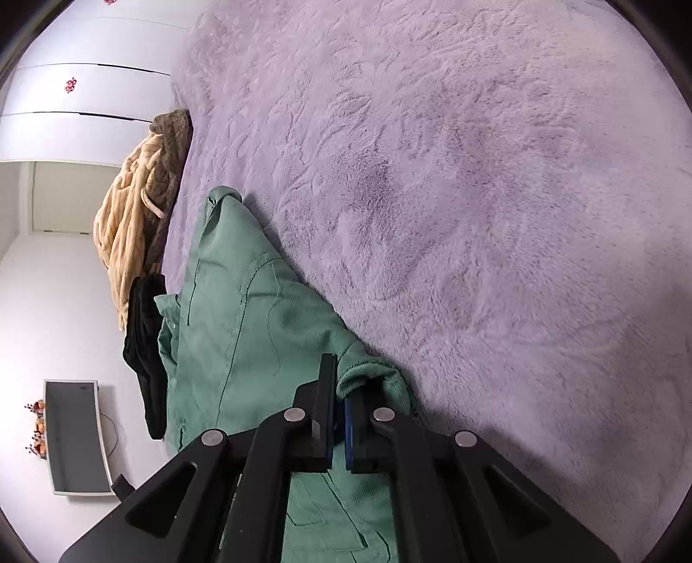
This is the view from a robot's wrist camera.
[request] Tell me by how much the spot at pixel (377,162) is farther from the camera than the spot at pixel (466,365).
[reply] ~3.1 cm.
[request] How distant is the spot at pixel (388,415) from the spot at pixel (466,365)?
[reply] ~3.0 cm.
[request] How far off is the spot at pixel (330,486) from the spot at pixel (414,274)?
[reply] ~11.8 cm.
